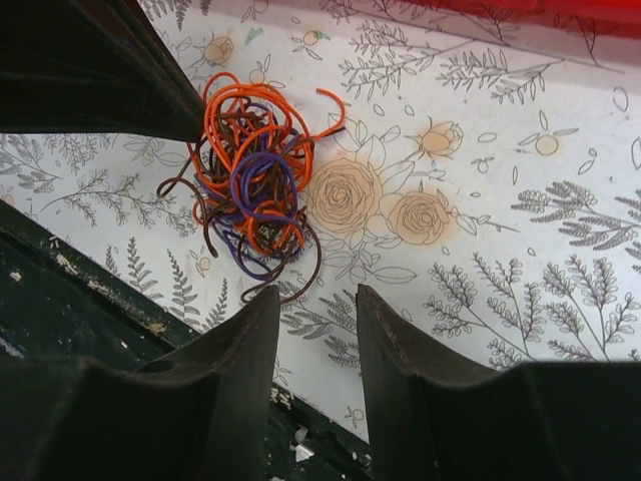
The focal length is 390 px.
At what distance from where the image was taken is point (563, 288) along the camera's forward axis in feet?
0.569

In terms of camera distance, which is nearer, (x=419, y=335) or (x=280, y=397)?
(x=419, y=335)

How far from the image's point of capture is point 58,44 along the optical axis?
120 millimetres

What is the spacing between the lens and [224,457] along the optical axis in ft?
0.226

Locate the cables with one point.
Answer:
(251,185)

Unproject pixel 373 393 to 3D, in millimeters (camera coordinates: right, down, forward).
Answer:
(14, 39, 102)

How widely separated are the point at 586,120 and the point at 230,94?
159 mm

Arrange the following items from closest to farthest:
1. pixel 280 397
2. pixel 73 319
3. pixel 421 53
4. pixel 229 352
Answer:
pixel 229 352
pixel 421 53
pixel 280 397
pixel 73 319

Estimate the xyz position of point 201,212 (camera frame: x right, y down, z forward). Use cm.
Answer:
(-6.7, -1.8, 22.0)

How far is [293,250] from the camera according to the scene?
0.210 m

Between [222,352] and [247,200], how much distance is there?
0.342ft

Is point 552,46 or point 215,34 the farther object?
point 215,34

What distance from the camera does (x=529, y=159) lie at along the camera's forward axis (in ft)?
0.586

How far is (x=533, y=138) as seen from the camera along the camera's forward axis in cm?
17.8

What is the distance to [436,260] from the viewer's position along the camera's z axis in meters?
0.191

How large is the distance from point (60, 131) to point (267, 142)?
0.081 m

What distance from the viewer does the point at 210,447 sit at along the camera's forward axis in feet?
0.201

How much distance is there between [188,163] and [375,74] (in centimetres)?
11.9
